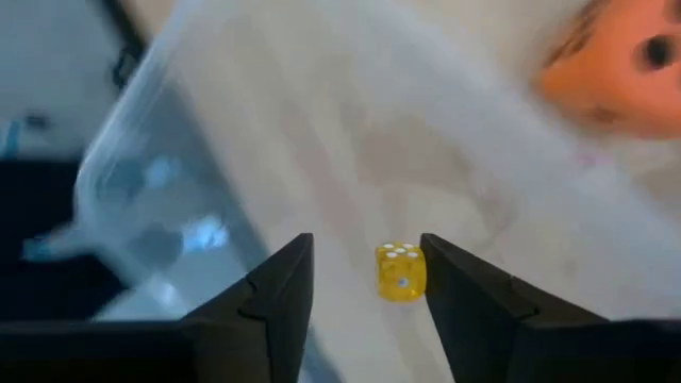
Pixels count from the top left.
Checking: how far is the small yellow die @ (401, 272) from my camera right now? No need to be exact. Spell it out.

Ninety-eight millimetres.

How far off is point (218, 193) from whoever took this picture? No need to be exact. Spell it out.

Three hundred thirty-two millimetres.

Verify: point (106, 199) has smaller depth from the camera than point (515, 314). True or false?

False.

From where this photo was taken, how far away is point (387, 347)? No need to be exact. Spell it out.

Three hundred twenty-four millimetres.

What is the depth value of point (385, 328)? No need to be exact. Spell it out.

Three hundred twenty-two millimetres.

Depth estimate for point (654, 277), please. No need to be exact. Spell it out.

Two hundred sixty-nine millimetres.

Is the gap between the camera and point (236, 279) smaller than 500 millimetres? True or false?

True.

